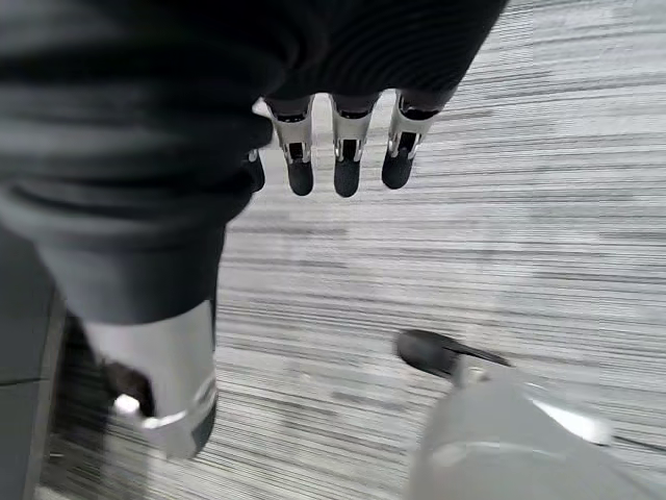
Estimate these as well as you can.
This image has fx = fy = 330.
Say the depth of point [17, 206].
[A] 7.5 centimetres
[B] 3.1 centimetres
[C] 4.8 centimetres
[C] 4.8 centimetres
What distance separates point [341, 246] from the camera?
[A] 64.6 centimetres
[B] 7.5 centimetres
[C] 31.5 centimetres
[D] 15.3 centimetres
[A] 64.6 centimetres
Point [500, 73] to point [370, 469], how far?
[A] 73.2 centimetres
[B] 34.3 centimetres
[A] 73.2 centimetres
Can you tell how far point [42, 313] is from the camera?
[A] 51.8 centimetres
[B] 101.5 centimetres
[A] 51.8 centimetres
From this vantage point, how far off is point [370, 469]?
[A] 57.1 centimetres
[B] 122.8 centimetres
[A] 57.1 centimetres
